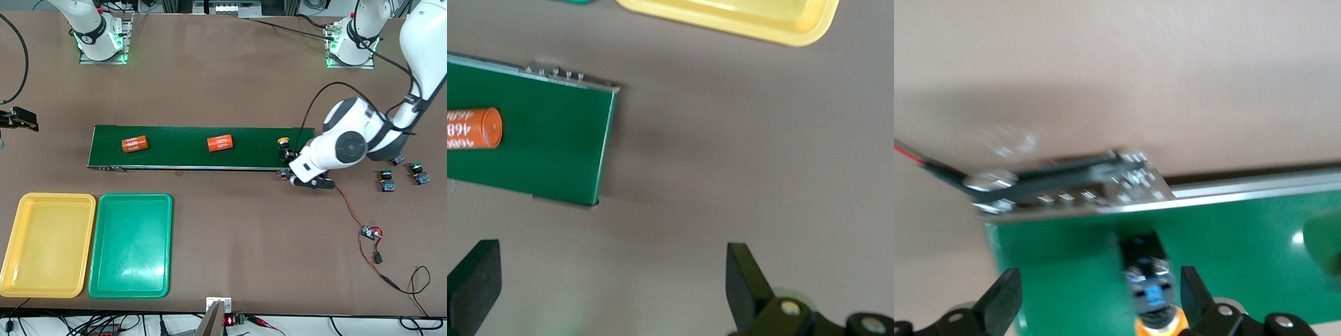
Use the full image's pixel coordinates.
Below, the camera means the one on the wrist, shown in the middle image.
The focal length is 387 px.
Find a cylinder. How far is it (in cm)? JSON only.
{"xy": [458, 128], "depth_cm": 43.1}
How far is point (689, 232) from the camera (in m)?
0.569
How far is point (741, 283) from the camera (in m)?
0.124
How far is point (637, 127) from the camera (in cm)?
52.2
